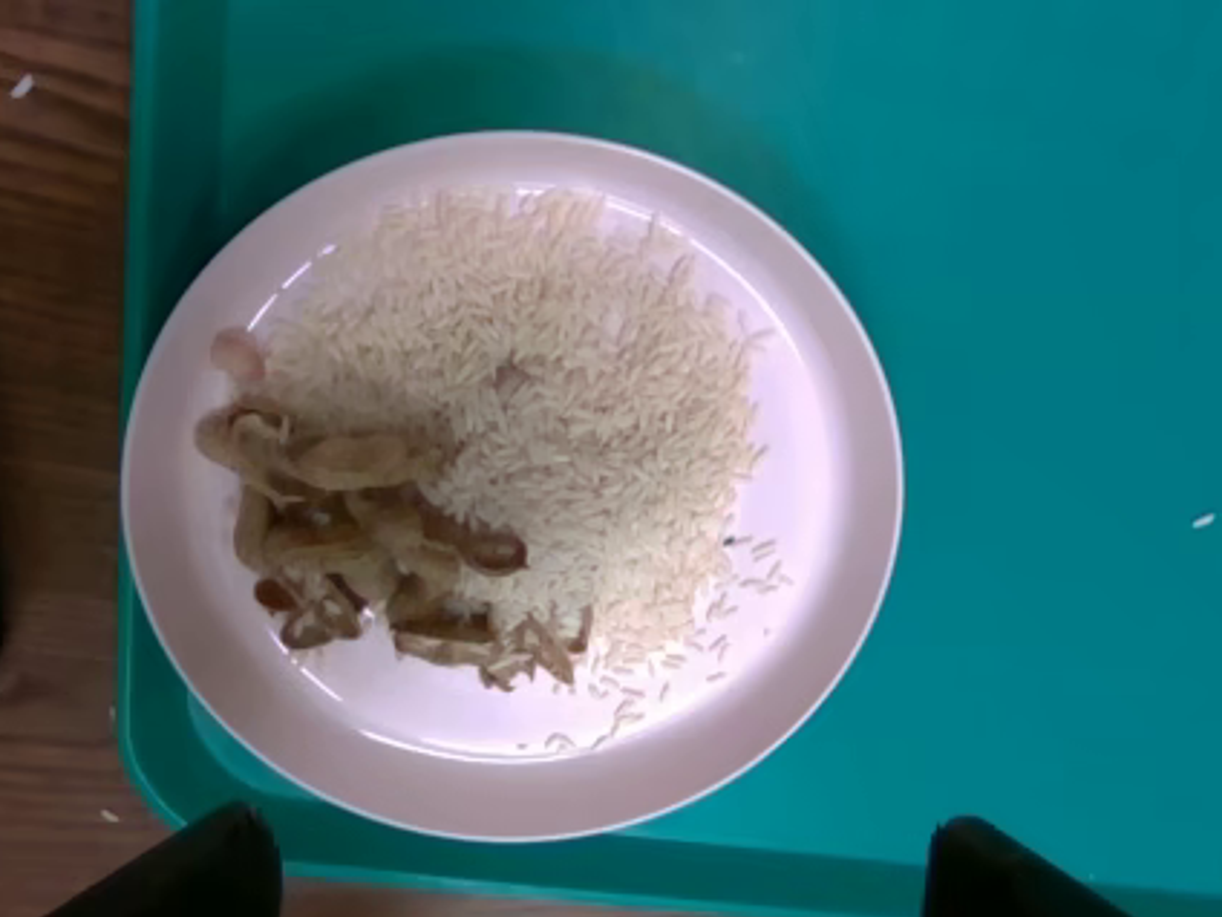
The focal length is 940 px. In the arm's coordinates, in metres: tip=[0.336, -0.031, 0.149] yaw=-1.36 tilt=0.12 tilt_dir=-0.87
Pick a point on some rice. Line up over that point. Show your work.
Rice: pixel (508, 333)
Spot straight below the gripper: (541, 440)
Error right in the picture ≈ -0.007 m
Error up in the picture ≈ 0.024 m
Picture right, in the arm's axes = (cos(yaw), sin(yaw)) = (cos(-1.36), sin(-1.36)) = (0.209, -0.978)
Picture up, in the arm's axes = (-sin(yaw), cos(yaw)) = (0.978, 0.209)
Move = error right × picture right + error up × picture up = -0.007 × (0.209, -0.978) + 0.024 × (0.978, 0.209) = (0.022, 0.012) m
Goal = tip + move = (0.336, -0.031) + (0.022, 0.012) = (0.358, -0.019) m
Length of the move = √(0.022² + 0.012²) = 0.025 m
Lined up before moving (within 0.02 m)? 0.025 ≥ 0.02, so no
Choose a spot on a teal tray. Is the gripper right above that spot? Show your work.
Teal tray: pixel (1157, 211)
Spot straight below the gripper: (541, 440)
Error right in the picture ≈ 0.152 m
Error up in the picture ≈ 0.051 m
Picture right, in the arm's axes = (cos(yaw), sin(yaw)) = (cos(-1.36), sin(-1.36)) = (0.209, -0.978)
Picture up, in the arm's axes = (-sin(yaw), cos(yaw)) = (0.978, 0.209)
Move = error right × picture right + error up × picture up = 0.152 × (0.209, -0.978) + 0.051 × (0.978, 0.209) = (0.082, -0.138) m
Goal = tip + move = (0.336, -0.031) + (0.082, -0.138) = (0.418, -0.169) m
Length of the move = √(0.082² + (-0.138)²) = 0.161 m
Lined up (within 0.02 m)? 0.161 ≥ 0.02, so no
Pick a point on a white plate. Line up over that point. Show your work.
White plate: pixel (433, 751)
Spot straight below the gripper: (541, 440)
Error right in the picture ≈ -0.032 m
Error up in the picture ≈ -0.095 m
Picture right, in the arm's axes = (cos(yaw), sin(yaw)) = (cos(-1.36), sin(-1.36)) = (0.209, -0.978)
Picture up, in the arm's axes = (-sin(yaw), cos(yaw)) = (0.978, 0.209)
Move = error right × picture right + error up × picture up = -0.032 × (0.209, -0.978) + (-0.095) × (0.978, 0.209) = (-0.100, 0.011) m
Goal = tip + move = (0.336, -0.031) + (-0.100, 0.011) = (0.236, -0.020) m
Length of the move = √((-0.100)² + 0.011²) = 0.101 m
Lined up before moving (within 0.02 m)? 0.101 ≥ 0.02, so no
